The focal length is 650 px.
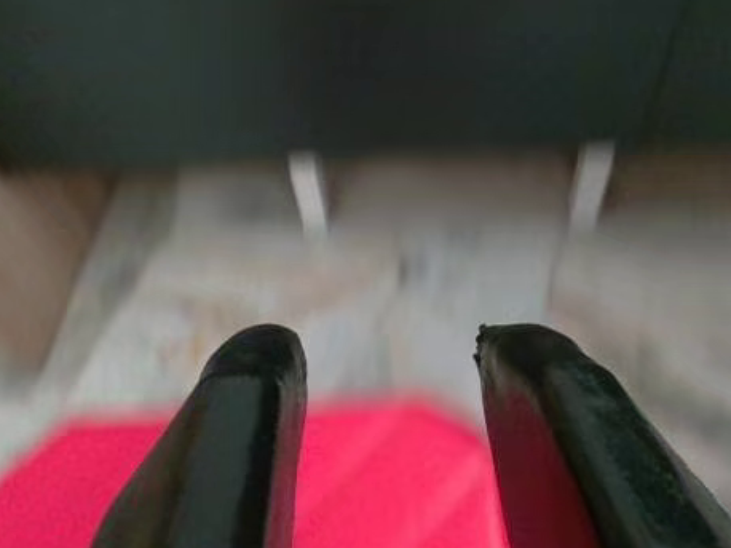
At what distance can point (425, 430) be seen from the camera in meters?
0.314

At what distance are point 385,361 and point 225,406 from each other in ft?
2.562

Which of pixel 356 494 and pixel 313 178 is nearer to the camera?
pixel 356 494

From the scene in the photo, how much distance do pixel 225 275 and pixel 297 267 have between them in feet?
0.355

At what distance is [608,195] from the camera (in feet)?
3.197

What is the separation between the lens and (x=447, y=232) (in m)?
0.962

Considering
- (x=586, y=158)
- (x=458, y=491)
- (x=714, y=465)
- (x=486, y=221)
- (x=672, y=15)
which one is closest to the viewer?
(x=458, y=491)

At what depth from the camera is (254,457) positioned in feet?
0.205

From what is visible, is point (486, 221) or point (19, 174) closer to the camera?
point (19, 174)

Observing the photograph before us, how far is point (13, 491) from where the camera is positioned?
1.030 feet

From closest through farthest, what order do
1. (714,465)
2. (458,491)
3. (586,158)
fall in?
(458,491)
(714,465)
(586,158)

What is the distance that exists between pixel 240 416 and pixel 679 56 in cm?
69.0

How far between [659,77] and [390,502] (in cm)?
55.6

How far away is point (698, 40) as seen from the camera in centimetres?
61.8

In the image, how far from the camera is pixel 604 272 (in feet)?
2.928

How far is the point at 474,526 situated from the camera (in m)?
0.279

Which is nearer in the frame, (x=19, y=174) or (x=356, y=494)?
(x=356, y=494)

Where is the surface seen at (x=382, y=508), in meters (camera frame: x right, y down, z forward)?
(0.007, 0.108, 0.289)

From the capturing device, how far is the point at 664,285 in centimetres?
87.3

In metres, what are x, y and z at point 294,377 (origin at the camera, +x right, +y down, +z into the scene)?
(-0.009, 0.013, 0.082)

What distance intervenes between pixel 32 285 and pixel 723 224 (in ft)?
3.217

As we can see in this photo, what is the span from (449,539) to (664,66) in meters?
0.557

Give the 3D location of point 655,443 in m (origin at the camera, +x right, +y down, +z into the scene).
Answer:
(0.029, 0.017, 0.063)
